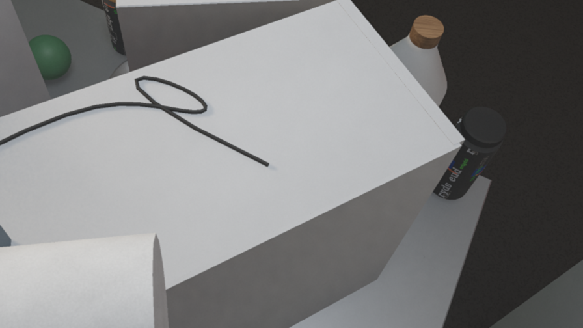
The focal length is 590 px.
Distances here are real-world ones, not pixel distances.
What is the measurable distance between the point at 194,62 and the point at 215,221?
0.153m

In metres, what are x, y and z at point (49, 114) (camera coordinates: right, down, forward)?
(-0.192, -0.040, 0.469)

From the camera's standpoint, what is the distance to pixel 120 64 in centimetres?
90.7

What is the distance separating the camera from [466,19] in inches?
91.06

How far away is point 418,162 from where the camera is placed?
1.575 feet

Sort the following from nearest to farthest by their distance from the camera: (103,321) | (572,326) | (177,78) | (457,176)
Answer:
(103,321), (177,78), (457,176), (572,326)

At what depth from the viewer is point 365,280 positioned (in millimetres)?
730

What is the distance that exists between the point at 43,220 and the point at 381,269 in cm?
43.2

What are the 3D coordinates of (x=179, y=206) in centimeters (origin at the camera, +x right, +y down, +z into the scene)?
(-8.3, 3.2, 43.9)

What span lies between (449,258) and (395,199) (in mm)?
314

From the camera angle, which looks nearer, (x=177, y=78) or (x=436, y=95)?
(x=177, y=78)

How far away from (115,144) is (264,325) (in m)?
0.287

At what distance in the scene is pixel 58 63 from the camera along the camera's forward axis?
0.840 meters

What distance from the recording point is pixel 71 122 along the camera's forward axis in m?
0.467

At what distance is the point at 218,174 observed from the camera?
45.6 cm

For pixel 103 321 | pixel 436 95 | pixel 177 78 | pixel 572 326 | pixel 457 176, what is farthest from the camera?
pixel 572 326

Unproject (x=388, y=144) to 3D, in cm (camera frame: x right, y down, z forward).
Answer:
(8.0, -1.6, 48.6)

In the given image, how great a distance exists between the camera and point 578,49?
7.500 feet

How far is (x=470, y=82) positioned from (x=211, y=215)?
1878mm

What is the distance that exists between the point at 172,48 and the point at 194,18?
4.7 centimetres

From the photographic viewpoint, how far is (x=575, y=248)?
6.014 feet

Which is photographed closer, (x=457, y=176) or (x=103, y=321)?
(x=103, y=321)

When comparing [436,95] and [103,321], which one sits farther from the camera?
[436,95]
